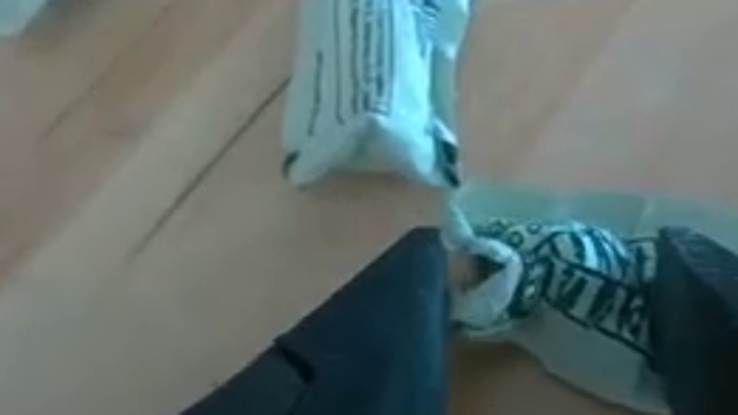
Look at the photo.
Question: Report the depth value at the crumpled sachet located at (572, 283). No need to be exact. Spell it out.
Answer: one hundred six millimetres

Question: Depth-wise, point (620, 261) or point (388, 399): which comes first?
Answer: point (388, 399)

Question: How far does the crumpled sachet located at (572, 283) sit from point (612, 351)? No need to be exact. Spell it out.
Answer: nine millimetres

Question: Find the distance between point (456, 393) and the camera. No need to be exact. Spell it out.
Answer: one hundred eleven millimetres

Question: Find the depth of point (612, 351). No need to be exact. Spell it out.
Answer: one hundred five millimetres

Question: Range to point (564, 317)? No need to be exact. Spell it out.
Answer: one hundred six millimetres

Question: How much distance lies between point (388, 399) and point (564, 317), point to point? No need to be exact. Spell it out.
Answer: forty-two millimetres

